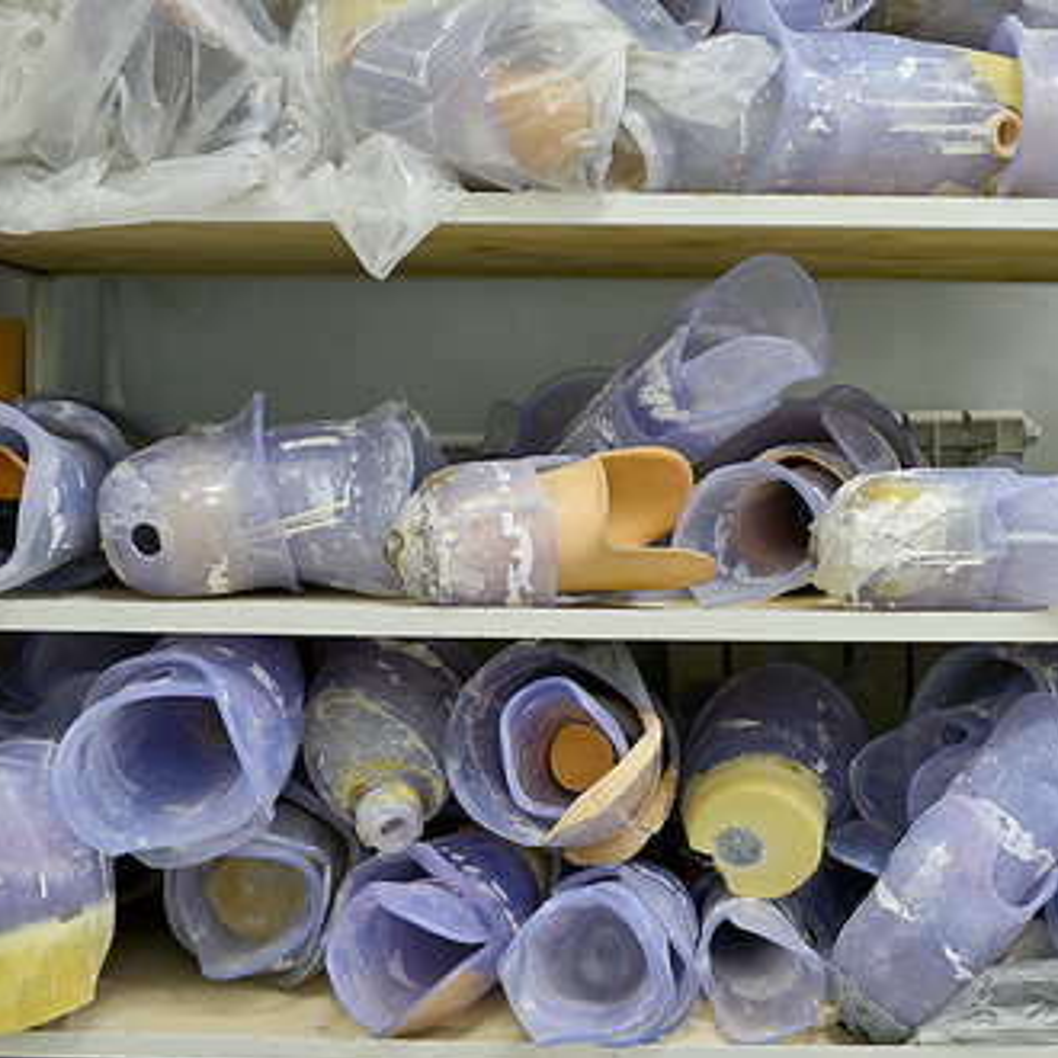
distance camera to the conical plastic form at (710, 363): 38 in
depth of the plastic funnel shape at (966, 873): 37 in
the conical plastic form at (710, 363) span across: 4 in
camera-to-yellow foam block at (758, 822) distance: 39 in
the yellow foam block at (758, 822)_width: 4 in
